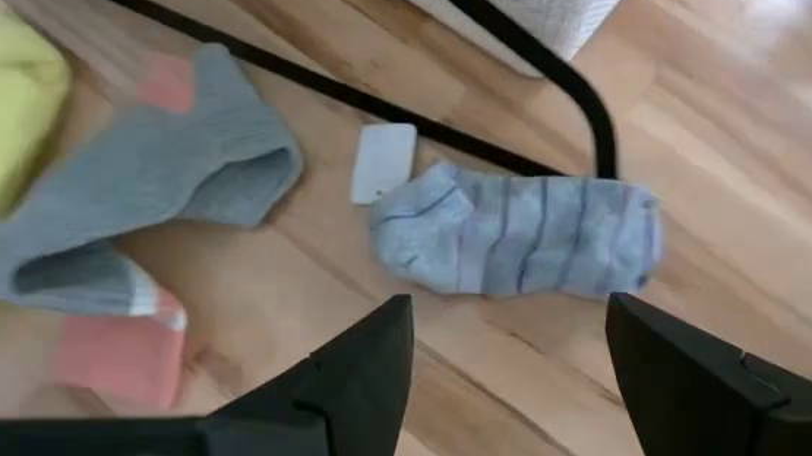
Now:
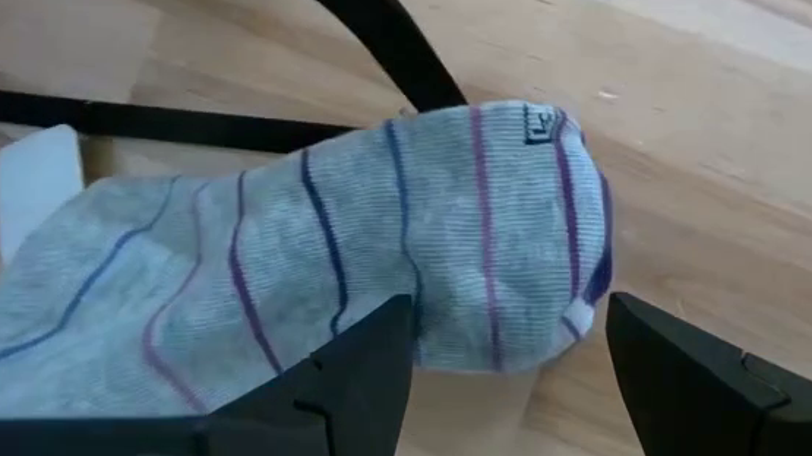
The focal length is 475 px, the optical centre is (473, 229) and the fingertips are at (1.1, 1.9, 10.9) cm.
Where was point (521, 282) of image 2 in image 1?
[623, 259]
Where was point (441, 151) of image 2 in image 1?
[606, 197]
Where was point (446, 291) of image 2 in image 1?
[592, 254]
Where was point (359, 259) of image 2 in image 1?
[552, 231]
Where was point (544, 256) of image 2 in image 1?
[635, 252]
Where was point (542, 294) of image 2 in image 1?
[630, 266]
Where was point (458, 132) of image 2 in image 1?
[616, 192]
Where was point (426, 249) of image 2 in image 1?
[588, 234]
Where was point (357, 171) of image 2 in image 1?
[565, 194]
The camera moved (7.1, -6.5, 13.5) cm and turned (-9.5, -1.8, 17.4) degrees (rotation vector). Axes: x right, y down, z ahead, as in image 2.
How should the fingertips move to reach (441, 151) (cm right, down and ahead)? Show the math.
Match in image 1: (606, 197)
Lens distortion: small
With the camera's turn undone = (606, 197) rotated by (9.5, 1.8, -17.4) degrees = (598, 74)
Disparity in x = 598 − 441 = 157 px
Pixels from centre = 598 − 473 = 125 px
Depth = (focal length × move right − pixels from centre × move ahead) / disparity = (475 × 7.1 − 125 × 13.5) / 157 = (3372.5 − 1687.5) / 157 = 1685 / 157 = 10.7 cm
Right of the camera = (x − centre x) × depth / focal length = (441 − 473) × 10.7 / 475 = -0.7 cm
Down from the camera = (y − centre y) × depth / focal length = (151 − 229) × 10.7 / 475 = -1.8 cm
Offset = (right, down, depth) − fingertips = (-0.7, -1.8, 10.7) − (1.1, 1.9, 10.9) = (-1.8, -3.7, -0.2) cm
Would the fingertips close on that exact spot? no
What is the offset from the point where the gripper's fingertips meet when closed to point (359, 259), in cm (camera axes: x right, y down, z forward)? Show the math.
Match in image 1: (552, 231)
Lens distortion: small
With the camera's turn undone = (552, 231) rotated by (9.5, 1.8, -17.4) degrees = (554, 126)
Disparity in x = 554 − 359 = 195 px
Pixels from centre = 554 − 473 = 81 px
Depth = (focal length × move right − pixels from centre × move ahead) / disparity = (475 × 7.1 − 81 × 13.5) / 195 = (3372.5 − 1093.5) / 195 = 2279 / 195 = 11.7 cm
Right of the camera = (x − centre x) × depth / focal length = (359 − 473) × 11.7 / 475 = -2.8 cm
Down from the camera = (y − centre y) × depth / focal length = (259 − 229) × 11.7 / 475 = 0.7 cm
Offset = (right, down, depth) − fingertips = (-2.8, 0.7, 11.7) − (1.1, 1.9, 10.9) = (-3.9, -1.2, 0.8) cm
Would the fingertips close on that exact spot? maybe
